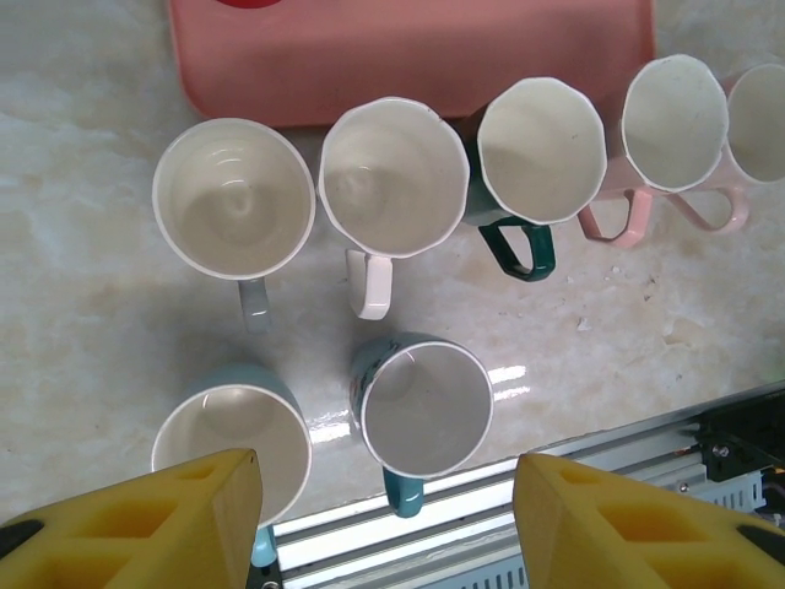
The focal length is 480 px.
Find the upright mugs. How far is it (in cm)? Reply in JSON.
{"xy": [233, 196], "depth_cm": 33.1}
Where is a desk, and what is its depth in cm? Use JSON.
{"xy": [613, 319], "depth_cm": 43.1}
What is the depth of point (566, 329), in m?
0.419
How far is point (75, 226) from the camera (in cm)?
31.7
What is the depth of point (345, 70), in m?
0.350
